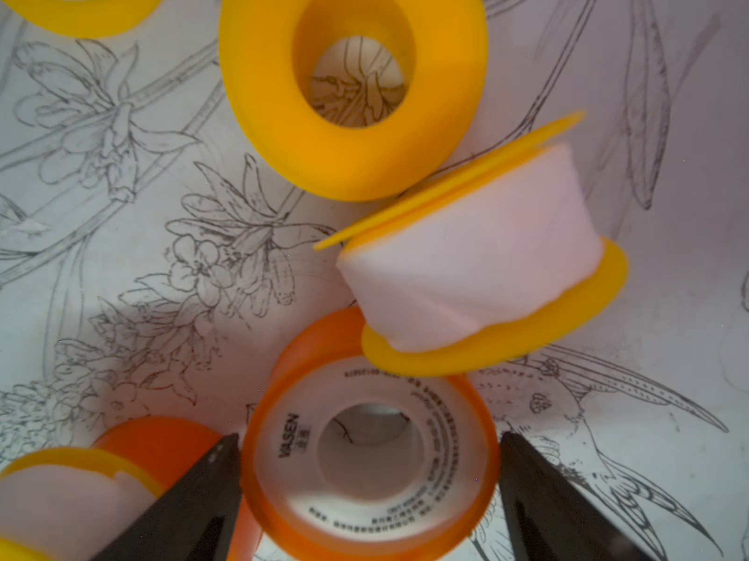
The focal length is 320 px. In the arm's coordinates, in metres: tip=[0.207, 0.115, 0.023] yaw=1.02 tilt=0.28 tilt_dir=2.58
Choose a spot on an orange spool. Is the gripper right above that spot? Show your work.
Orange spool: at (440, 461)
Going straight down, the gripper lands at: (372, 423)
Offset right in the image ≈ 0.018 m
Offset up in the image ≈ 0.004 m
Image right, in the arm's axes = (cos(yaw), sin(yaw)) = (cos(1.02), sin(1.02)) = (0.523, 0.852)
Image up, in the arm's axes = (-sin(yaw), cos(yaw)) = (-0.852, 0.523)
Move = offset right × image right + offset up × image up = 0.018 × (0.523, 0.852) + 0.004 × (-0.852, 0.523) = (0.006, 0.017) m
Target = tip + move = (0.207, 0.115) + (0.006, 0.017) = (0.213, 0.132) m
Distance to move = √(0.006² + 0.017²) = 0.018 m
Lined up (within 0.02 m)? 0.018 < 0.02, so yes
